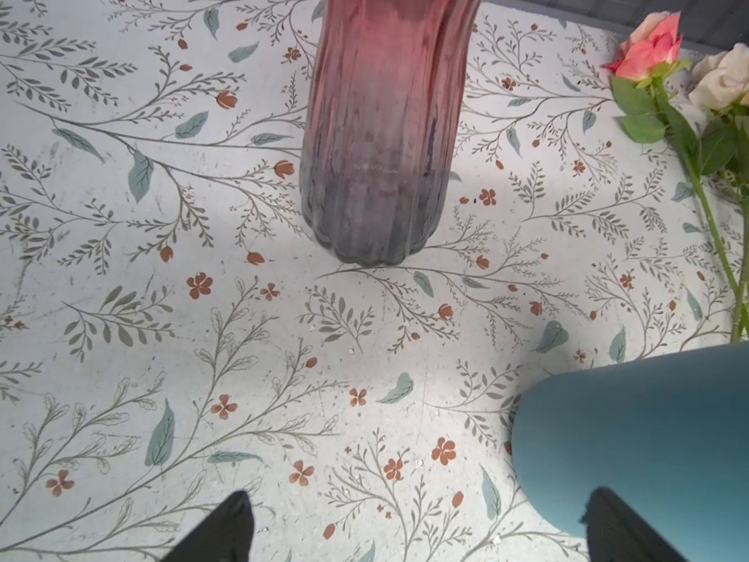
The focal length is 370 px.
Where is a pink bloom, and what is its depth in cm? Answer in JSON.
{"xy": [653, 45], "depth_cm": 38.0}
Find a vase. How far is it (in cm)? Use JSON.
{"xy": [398, 17], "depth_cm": 12.7}
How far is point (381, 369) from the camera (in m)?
0.260
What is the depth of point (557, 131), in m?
0.369
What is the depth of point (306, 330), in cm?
25.7
